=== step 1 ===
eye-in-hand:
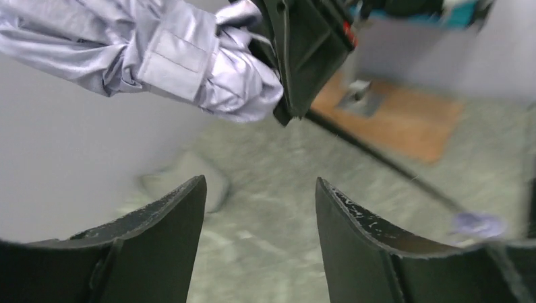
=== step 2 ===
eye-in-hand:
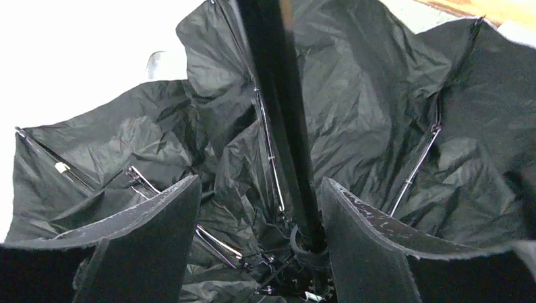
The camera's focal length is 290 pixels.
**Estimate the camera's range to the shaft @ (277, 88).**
~6.9 cm.

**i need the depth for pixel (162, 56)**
~45.5 cm.

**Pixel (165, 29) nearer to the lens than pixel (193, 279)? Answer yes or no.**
No.

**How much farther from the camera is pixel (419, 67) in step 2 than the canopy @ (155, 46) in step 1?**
21.0 cm.

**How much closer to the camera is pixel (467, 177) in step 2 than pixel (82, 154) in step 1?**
22.6 cm.

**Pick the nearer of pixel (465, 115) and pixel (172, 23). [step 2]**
Pixel (465, 115).

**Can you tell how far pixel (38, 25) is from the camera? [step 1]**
~13.5 cm.

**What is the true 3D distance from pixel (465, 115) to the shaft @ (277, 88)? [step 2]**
~37.0 cm.

